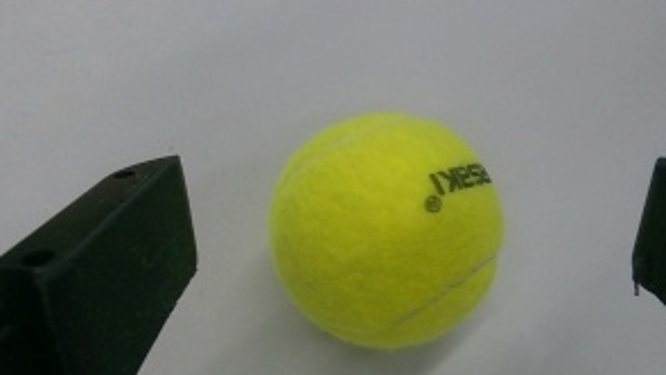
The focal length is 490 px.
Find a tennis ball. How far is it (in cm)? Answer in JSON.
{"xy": [389, 215], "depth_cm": 11.0}
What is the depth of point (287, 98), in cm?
18.8
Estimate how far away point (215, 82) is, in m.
0.186
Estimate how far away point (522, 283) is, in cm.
17.4
